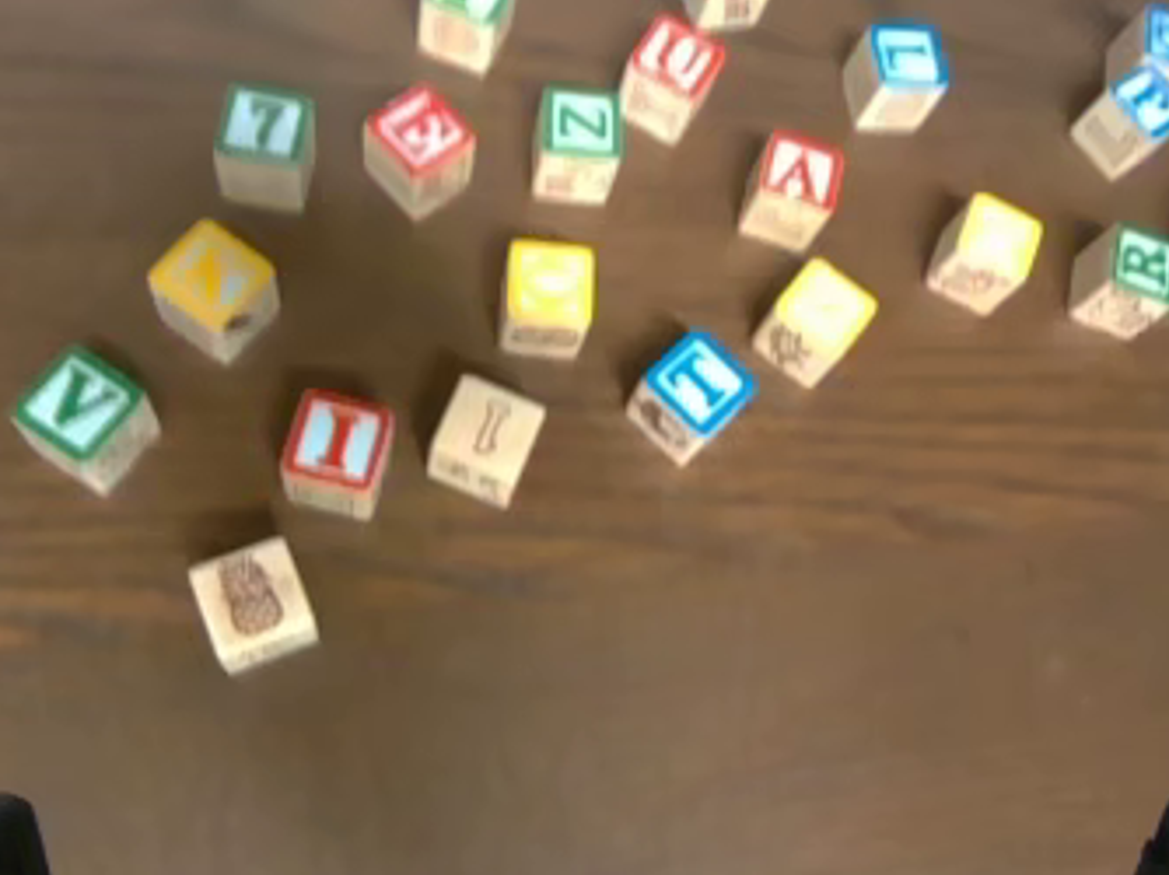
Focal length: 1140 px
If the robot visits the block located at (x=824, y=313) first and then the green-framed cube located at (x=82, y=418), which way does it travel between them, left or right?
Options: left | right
left
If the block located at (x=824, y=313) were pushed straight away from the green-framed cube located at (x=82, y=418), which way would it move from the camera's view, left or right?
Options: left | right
right
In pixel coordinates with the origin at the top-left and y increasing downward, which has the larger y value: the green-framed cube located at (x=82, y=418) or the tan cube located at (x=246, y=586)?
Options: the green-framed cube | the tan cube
the tan cube
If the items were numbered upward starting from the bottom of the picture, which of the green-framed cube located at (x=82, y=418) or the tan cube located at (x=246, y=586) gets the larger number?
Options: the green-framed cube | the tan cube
the green-framed cube
